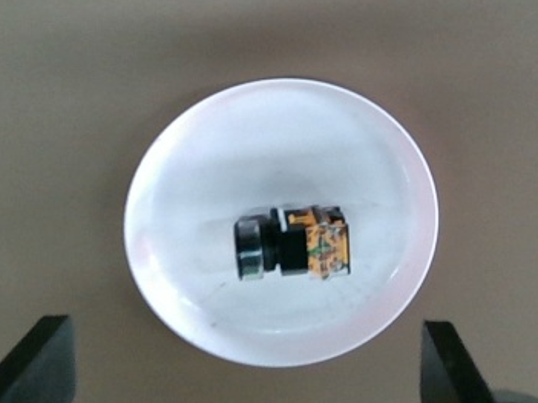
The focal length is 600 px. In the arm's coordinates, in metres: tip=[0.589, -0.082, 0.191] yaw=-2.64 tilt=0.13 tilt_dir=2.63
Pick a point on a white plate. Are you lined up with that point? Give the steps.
White plate: at (279, 143)
Going straight down, the gripper lands at: (247, 147)
Error right in the image ≈ 0.018 m
Error up in the image ≈ 0.002 m
Image right, in the arm's axes = (cos(yaw), sin(yaw)) = (cos(-2.64), sin(-2.64)) = (-0.877, -0.481)
Image up, in the arm's axes = (-sin(yaw), cos(yaw)) = (0.481, -0.877)
Move = error right × image right + error up × image up = 0.018 × (-0.877, -0.481) + 0.002 × (0.481, -0.877) = (-0.015, -0.010) m
Target = tip + move = (0.589, -0.082) + (-0.015, -0.010) = (0.574, -0.092) m
Length of the move = √((-0.015)² + (-0.010)²) = 0.018 m
Lined up (within 0.02 m)? 0.018 < 0.02, so yes
